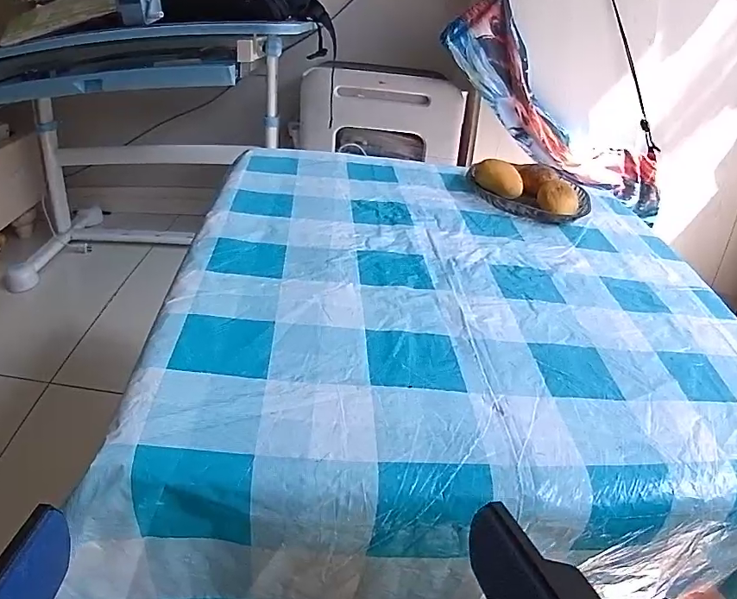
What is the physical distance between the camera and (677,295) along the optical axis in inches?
17.25

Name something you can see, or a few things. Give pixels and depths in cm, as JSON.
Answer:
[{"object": "blue-checked tablecloth", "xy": [399, 356], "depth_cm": 30.9}]

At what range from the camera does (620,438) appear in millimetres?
268

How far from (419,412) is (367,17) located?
4.000 ft

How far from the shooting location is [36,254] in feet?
3.787

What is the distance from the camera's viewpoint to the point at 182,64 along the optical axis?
0.843 metres

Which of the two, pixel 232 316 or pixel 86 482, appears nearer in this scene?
pixel 86 482

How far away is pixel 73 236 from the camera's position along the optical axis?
1279 mm

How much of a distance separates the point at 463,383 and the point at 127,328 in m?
0.898

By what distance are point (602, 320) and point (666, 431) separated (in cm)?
12.2

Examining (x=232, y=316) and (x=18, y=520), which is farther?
(x=18, y=520)

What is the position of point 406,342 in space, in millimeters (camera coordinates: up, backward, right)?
(-25, -322, 23)

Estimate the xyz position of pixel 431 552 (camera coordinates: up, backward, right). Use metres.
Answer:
(-0.118, -0.232, 0.034)

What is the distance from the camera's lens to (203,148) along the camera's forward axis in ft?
3.859

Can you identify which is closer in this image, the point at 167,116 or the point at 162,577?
the point at 162,577

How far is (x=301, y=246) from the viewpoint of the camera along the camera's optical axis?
418mm

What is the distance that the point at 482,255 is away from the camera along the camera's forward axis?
17.65 inches

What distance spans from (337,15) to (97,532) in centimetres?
130.0
